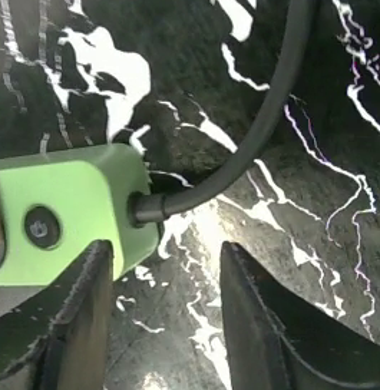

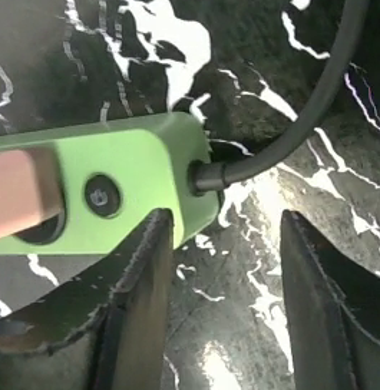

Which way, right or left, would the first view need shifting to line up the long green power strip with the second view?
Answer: right
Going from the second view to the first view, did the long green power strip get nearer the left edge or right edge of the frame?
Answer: left edge
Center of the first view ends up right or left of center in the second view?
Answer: right
